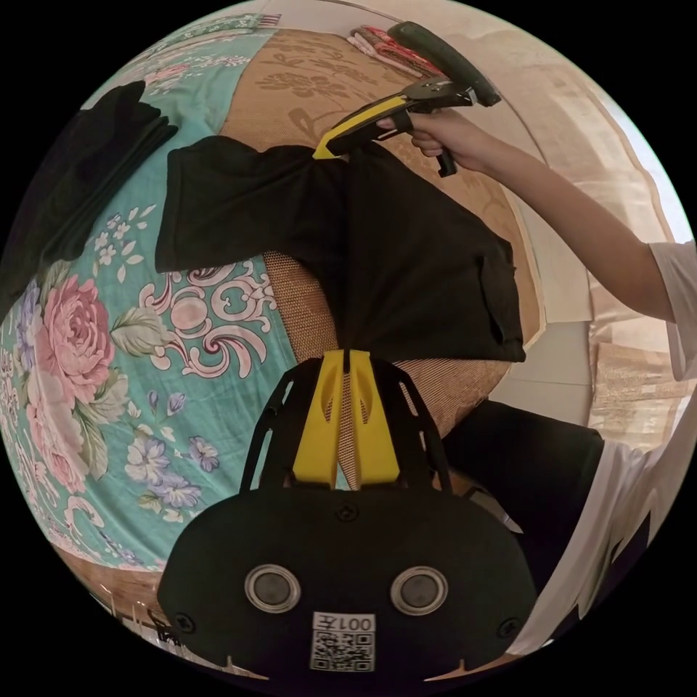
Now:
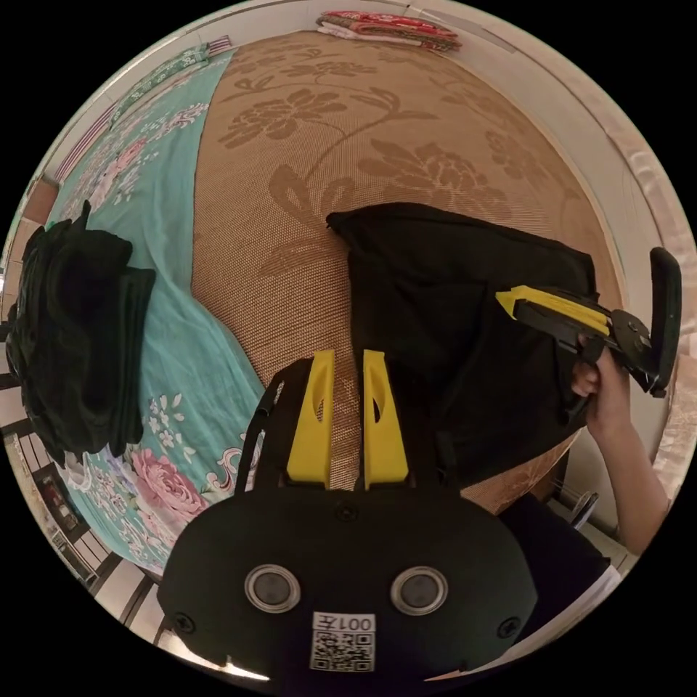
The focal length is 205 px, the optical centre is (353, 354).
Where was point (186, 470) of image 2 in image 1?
[109, 295]
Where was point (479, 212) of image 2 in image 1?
[420, 176]
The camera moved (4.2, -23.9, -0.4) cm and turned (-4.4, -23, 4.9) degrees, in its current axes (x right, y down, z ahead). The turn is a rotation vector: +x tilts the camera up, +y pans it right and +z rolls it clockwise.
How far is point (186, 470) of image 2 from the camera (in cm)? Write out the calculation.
In image 1: (109, 295)
Lens distortion: too large to triangulate
Estimated depth: about 22.2 cm
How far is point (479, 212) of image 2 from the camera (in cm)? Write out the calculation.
In image 1: (420, 176)
Lens distortion: too large to triangulate
Estimated depth: about 25.2 cm
